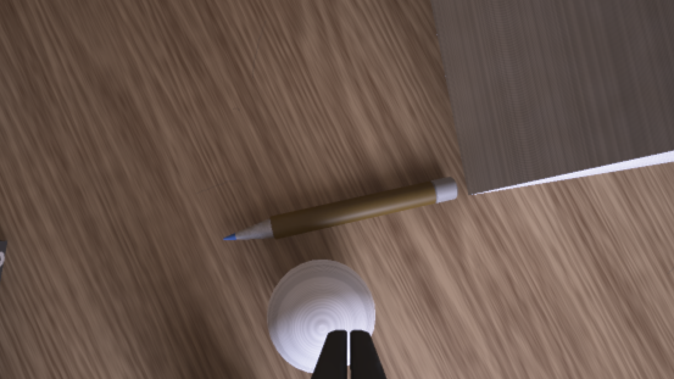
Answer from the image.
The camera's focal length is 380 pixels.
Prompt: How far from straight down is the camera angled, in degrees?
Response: About 6°

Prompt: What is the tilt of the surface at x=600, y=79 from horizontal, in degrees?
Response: About 90°

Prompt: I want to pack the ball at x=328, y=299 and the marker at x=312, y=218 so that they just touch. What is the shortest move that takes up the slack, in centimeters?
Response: About 1.9 cm

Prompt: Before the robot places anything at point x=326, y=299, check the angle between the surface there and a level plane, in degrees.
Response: About 26°

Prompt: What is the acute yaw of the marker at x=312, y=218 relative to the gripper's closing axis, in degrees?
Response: About 13°

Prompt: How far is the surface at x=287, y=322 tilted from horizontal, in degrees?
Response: About 36°

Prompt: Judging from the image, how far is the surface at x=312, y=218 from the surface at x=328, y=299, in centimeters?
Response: About 5.6 cm

